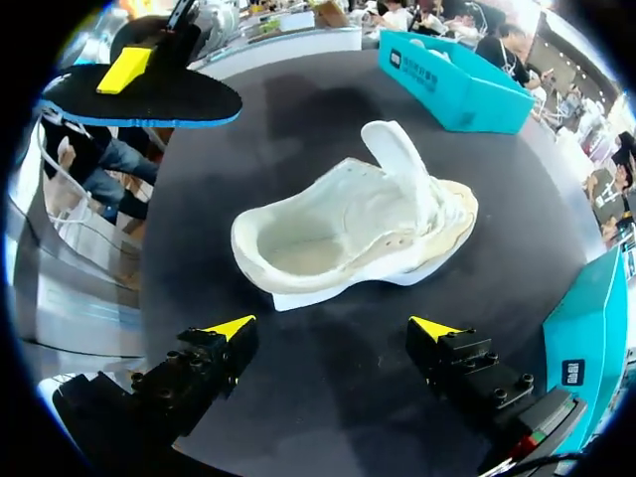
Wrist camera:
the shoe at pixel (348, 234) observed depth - 0.23m
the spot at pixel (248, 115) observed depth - 0.38m
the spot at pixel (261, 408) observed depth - 0.19m
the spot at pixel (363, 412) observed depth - 0.18m
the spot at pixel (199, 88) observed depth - 0.09m
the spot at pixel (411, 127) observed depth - 0.34m
